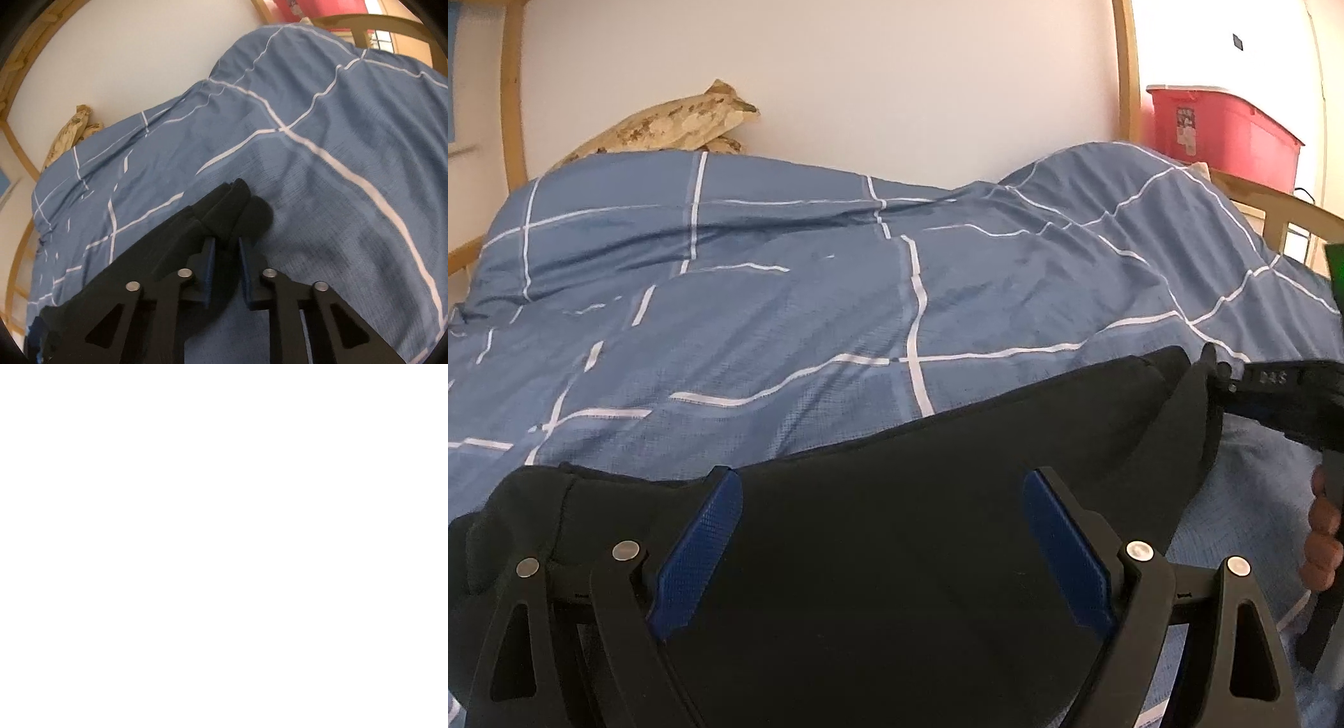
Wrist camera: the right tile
Need depth of the duvet at (790, 312) from the camera. In m, please.
=> 0.33 m
From the duvet at (790, 312), how far is the pants at (885, 568)? In m, please.
=> 0.23 m
Please compute the straight-line distance between the bed at (757, 312) and pixel (1009, 510). In m, please.
=> 0.25 m
how far away is pixel (724, 622) from pixel (1172, 238)
In m, please.
=> 0.69 m
What's the depth to the pants at (885, 568)? In m, please.
=> 0.15 m
Could you tell me how far apart pixel (752, 347) and pixel (835, 326) really are? In m, please.
=> 0.07 m
Nearer to camera: the bed at (757, 312), or pixel (995, 263)?
=> The bed at (757, 312)
What depth would a depth sensor at the camera report for pixel (1009, 510)? In m, please.
=> 0.18 m
